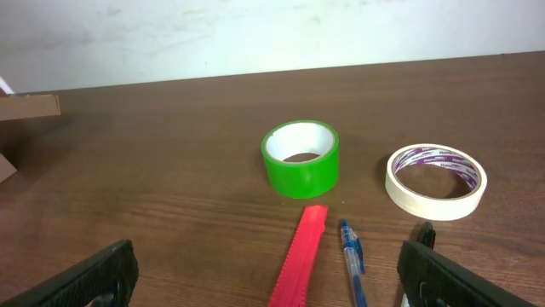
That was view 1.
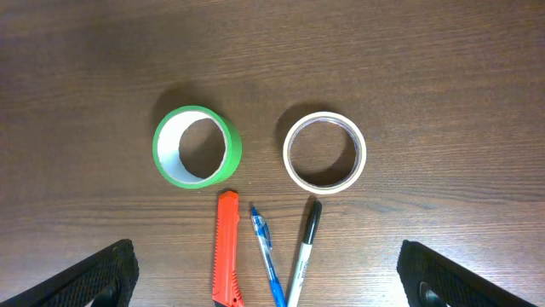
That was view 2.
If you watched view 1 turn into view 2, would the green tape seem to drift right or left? Left.
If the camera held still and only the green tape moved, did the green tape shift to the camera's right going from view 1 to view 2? No.
